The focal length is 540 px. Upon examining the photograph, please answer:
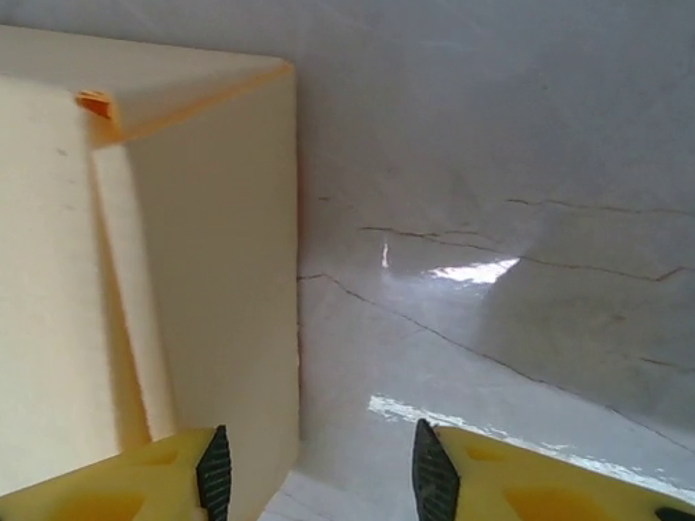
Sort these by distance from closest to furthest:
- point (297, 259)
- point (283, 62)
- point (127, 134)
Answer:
point (127, 134), point (283, 62), point (297, 259)

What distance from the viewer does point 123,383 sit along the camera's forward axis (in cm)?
8.7

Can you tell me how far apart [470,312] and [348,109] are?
0.139 ft

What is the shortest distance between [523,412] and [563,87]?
0.061 metres

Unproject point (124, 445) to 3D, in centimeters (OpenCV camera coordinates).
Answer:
(-3.9, 3.2, 9.3)

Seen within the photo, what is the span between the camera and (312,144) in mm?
98

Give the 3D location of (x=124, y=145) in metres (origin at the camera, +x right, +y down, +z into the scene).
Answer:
(-0.028, -0.014, 0.066)

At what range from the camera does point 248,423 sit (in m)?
0.113

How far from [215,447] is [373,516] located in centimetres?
7.6

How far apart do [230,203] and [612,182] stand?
0.188ft

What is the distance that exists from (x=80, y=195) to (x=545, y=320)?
7.6cm

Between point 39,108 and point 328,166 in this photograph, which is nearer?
point 39,108

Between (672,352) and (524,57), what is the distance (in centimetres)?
5.1

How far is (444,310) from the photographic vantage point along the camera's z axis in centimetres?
10.3

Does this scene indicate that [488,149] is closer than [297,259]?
Yes

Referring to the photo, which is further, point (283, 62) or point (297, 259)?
point (297, 259)

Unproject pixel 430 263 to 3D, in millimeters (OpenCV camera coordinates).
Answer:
(15, 1, 99)

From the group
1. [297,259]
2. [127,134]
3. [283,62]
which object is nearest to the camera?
[127,134]

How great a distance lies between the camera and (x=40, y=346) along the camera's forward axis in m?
0.093

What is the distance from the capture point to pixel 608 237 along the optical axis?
0.272 ft

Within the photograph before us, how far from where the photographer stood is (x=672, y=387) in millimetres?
90

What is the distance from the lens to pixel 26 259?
0.274 feet

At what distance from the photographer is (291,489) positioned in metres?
0.158
